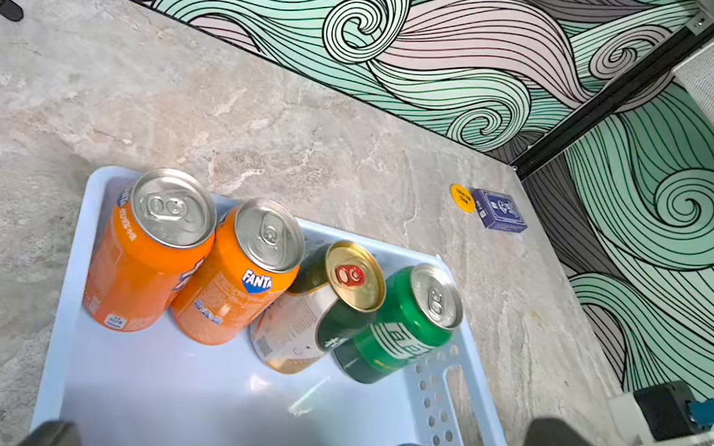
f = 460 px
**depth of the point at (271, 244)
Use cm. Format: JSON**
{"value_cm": 31}

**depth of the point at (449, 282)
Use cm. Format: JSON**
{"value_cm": 41}

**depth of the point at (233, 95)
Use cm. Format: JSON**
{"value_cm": 54}

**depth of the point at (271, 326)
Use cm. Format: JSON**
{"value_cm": 36}

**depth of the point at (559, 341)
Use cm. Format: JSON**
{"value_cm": 71}

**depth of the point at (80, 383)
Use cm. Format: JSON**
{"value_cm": 29}

